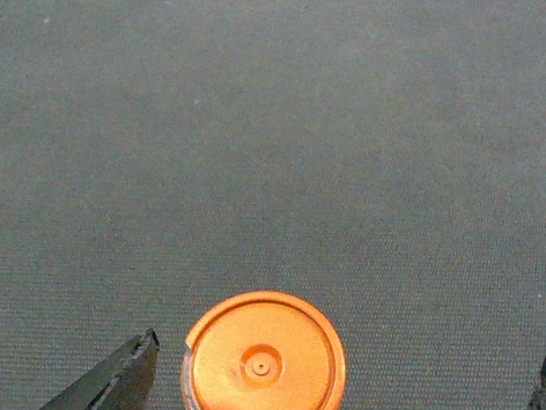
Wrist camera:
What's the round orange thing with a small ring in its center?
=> A plastic cap
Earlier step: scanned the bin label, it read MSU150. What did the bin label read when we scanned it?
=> MSU150
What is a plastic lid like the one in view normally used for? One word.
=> Sealing
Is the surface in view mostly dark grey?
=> Yes, mostly dark grey
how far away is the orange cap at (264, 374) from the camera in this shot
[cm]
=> 12.3 centimetres
